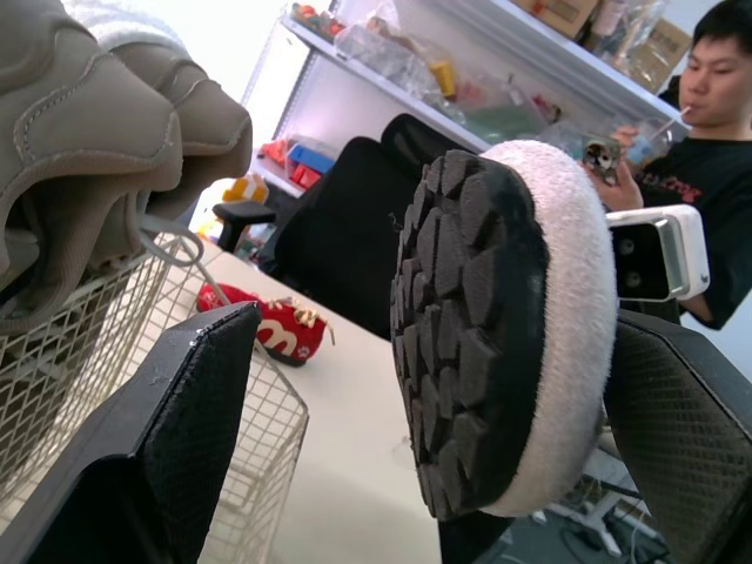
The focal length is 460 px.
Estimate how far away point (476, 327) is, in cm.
7.6
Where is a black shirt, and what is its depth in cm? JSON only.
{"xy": [717, 185], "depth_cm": 101.1}
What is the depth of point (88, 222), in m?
0.175
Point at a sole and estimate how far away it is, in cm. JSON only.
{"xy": [468, 287], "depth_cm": 7.7}
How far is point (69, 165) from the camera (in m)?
0.132
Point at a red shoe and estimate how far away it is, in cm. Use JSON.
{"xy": [290, 329], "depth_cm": 57.4}
